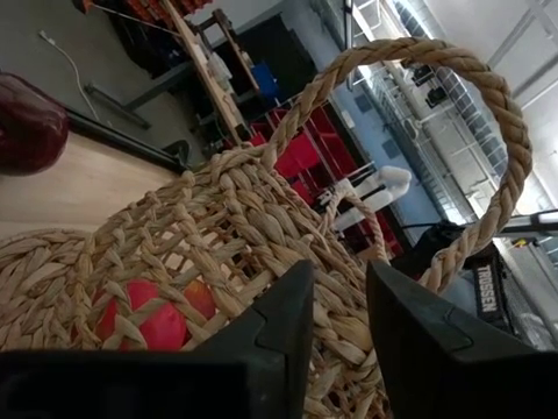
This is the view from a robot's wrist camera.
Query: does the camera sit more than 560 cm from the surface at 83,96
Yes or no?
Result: no
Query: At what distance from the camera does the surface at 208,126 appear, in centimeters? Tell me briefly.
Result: 315 cm or so.
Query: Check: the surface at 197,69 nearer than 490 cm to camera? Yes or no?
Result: yes
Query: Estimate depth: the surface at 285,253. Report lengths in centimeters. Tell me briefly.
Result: Roughly 18 cm from the viewpoint.
